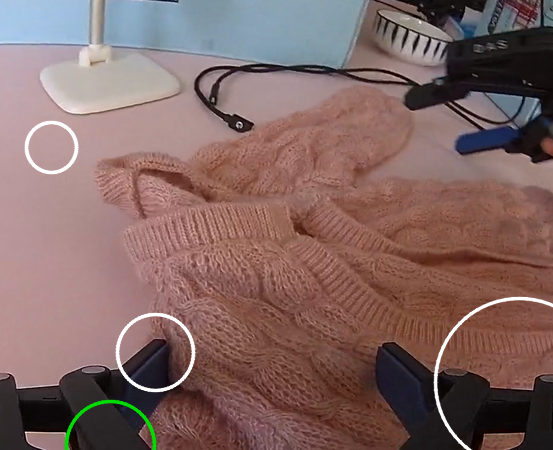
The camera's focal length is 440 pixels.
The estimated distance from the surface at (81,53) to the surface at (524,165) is 41.7 cm.
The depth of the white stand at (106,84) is 30.7 cm.
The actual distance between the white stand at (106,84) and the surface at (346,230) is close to 21.9 cm.
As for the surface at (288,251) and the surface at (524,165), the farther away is the surface at (524,165).
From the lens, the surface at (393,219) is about 23.4 cm away.
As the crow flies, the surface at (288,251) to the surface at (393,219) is 8.4 cm.
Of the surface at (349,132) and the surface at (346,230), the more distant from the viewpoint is the surface at (349,132).
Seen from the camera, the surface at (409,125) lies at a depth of 36.7 cm.
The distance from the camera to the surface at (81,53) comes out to 31.9 cm.
